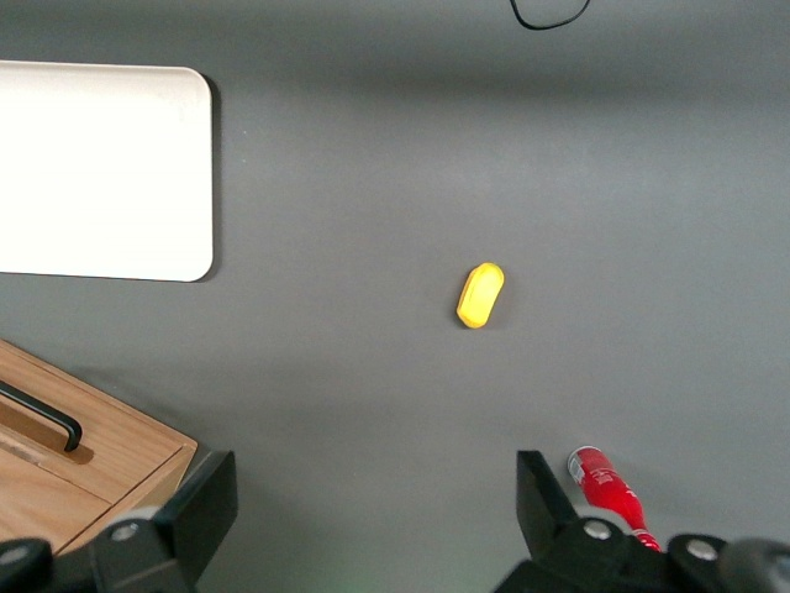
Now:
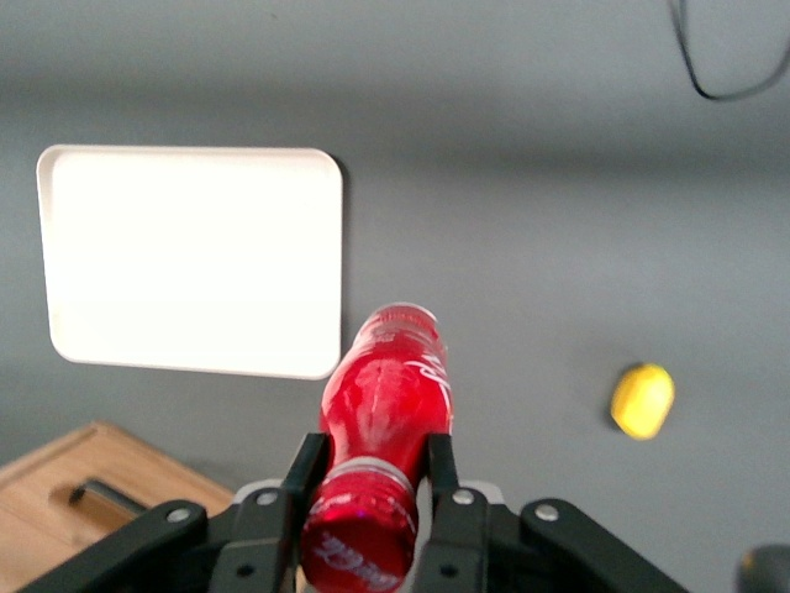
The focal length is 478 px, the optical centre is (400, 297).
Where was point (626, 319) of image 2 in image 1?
[467, 223]
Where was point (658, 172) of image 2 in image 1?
[489, 91]
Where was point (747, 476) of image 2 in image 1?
[576, 364]
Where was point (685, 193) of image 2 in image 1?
[513, 110]
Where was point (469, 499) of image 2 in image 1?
on the gripper
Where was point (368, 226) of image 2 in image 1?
[236, 140]
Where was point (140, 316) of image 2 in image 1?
[22, 227]
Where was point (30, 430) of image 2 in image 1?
out of view
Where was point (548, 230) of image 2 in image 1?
[396, 143]
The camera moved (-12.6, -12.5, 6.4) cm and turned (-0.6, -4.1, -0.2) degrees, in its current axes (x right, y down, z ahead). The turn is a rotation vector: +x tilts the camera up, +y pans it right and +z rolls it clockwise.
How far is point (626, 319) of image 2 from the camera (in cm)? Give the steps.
Same point in image 1: (467, 223)
Lens distortion: small
With the camera's turn undone = (467, 223) rotated by (0.6, 4.1, 0.2) degrees = (503, 217)
Parallax in x = 503 - 626 = -123 px
Pixels from centre = 503 - 400 = 103 px
Depth = (focal length * move right - pixels from centre * move ahead) / parallax = (478 * (-12.6) - 103 * 6.4) / (-123) = (-6022.8 - 659.2) / (-123) = -6682 / (-123) = 54.3 cm
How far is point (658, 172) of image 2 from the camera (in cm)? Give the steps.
Same point in image 1: (489, 91)
Lens distortion: small
With the camera's turn undone = (489, 91) rotated by (0.6, 4.1, 0.2) degrees = (526, 82)
Parallax in x = 526 - 658 = -132 px
Pixels from centre = 526 - 400 = 126 px
Depth = (focal length * move right - pixels from centre * move ahead) / parallax = (478 * (-12.6) - 126 * 6.4) / (-132) = (-6022.8 - 806.4) / (-132) = -6829.2 / (-132) = 51.7 cm
